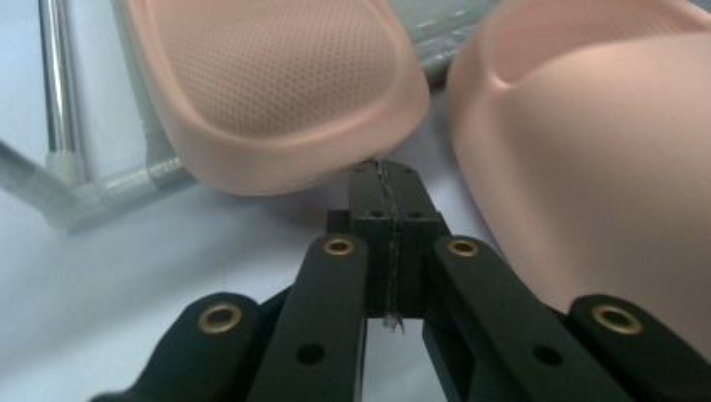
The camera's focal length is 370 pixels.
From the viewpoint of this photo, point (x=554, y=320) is 5.7 centimetres away.
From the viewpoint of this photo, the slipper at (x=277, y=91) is 11.3 centimetres away.
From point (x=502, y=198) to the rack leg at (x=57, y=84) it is 18.3 centimetres.
